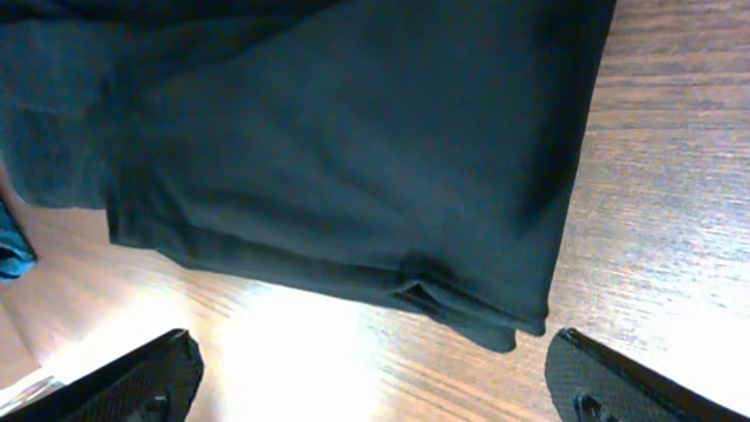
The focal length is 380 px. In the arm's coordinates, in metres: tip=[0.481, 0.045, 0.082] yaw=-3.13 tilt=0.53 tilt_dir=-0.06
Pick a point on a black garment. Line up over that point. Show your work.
Black garment: at (334, 145)
Where the gripper would land: (473, 225)
Gap right in the image ≈ -0.073 m
Gap up in the image ≈ 0.026 m
Image right, in the arm's axes = (cos(yaw), sin(yaw)) = (cos(-3.13), sin(-3.13)) = (-1.000, -0.012)
Image up, in the arm's axes = (-sin(yaw), cos(yaw)) = (0.012, -1.000)
Move = gap right × image right + gap up × image up = -0.073 × (-1.000, -0.012) + 0.026 × (0.012, -1.000) = (0.073, -0.025) m
Goal = tip + move = (0.481, 0.045) + (0.073, -0.025) = (0.554, 0.020) m
Distance to move = √(0.073² + (-0.025)²) = 0.077 m
Lined up to begin with (within 0.02 m)? 0.077 ≥ 0.02, so no
